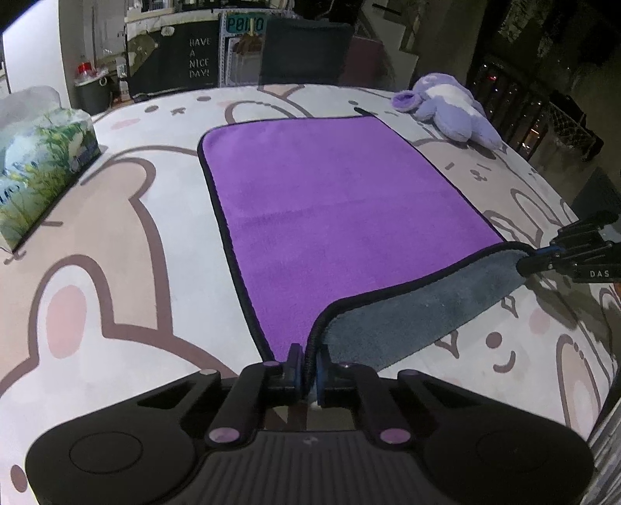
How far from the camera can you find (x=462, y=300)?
8.52 inches

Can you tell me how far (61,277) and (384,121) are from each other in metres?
0.492

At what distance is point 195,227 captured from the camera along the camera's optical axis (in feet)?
0.755

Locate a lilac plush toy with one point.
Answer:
(450,111)

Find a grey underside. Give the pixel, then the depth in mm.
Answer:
(414, 315), 199 mm

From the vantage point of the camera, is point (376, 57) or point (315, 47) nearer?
point (315, 47)

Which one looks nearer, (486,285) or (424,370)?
(424,370)

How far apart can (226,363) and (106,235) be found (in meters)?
0.162

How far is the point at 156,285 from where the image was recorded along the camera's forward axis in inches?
7.62

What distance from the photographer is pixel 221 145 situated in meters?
0.299

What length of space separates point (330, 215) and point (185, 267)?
0.433 ft

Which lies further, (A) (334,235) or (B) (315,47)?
(B) (315,47)

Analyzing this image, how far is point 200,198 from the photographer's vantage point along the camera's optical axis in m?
0.250

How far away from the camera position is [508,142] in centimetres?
207.7

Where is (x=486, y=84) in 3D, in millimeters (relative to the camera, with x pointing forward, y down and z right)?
(1966, -1971, 1757)

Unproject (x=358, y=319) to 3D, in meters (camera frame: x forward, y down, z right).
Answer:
(0.184, 0.023, 0.031)

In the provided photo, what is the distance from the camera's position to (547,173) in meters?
1.586

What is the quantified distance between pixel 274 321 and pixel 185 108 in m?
0.379

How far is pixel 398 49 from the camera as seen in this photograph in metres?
1.675
